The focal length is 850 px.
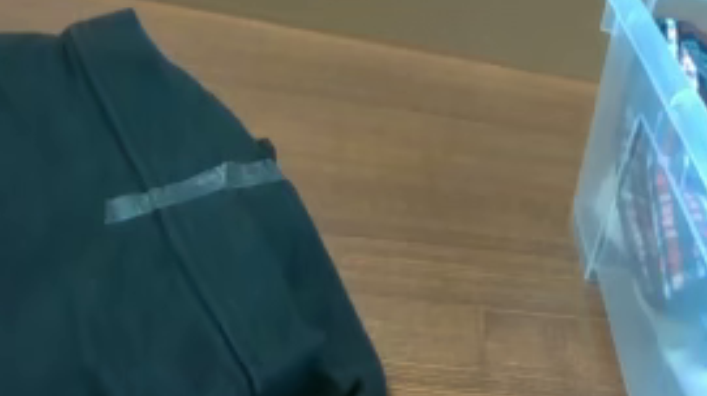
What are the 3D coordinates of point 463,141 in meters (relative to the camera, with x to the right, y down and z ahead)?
(0.068, -0.034, 0.516)

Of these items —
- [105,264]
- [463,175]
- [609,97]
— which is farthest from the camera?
[463,175]

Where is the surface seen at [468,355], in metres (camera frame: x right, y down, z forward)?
(0.050, 0.067, 0.360)

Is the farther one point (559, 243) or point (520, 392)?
point (559, 243)

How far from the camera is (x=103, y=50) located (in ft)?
1.333

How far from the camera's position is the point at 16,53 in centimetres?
40.2

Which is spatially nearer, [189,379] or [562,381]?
[189,379]

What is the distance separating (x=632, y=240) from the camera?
35.0cm

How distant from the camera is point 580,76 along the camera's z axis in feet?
2.032

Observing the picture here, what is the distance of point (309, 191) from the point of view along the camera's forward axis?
17.56 inches

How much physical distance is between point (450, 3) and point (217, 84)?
0.177 meters

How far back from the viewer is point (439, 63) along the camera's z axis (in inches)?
23.72

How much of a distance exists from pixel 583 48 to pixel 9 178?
0.410 meters

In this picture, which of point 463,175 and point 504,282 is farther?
point 463,175

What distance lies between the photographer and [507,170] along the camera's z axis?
0.494 meters

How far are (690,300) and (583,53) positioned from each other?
0.364m

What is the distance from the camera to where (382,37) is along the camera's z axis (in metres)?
0.614

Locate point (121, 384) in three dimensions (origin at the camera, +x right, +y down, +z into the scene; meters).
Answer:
(-0.069, 0.057, 0.275)

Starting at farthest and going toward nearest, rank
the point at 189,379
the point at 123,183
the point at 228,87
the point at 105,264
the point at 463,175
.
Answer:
1. the point at 228,87
2. the point at 463,175
3. the point at 123,183
4. the point at 105,264
5. the point at 189,379

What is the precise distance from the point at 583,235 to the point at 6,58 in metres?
0.284

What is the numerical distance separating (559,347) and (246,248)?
14.7 cm

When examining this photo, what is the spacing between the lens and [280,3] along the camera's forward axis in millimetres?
606

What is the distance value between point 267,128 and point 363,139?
5.5 centimetres
